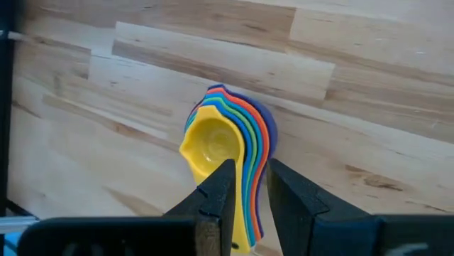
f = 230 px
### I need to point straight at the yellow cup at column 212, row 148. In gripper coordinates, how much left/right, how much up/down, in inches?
1.1 inches left, then 1.2 inches down

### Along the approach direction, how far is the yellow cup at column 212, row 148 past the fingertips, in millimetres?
86 millimetres

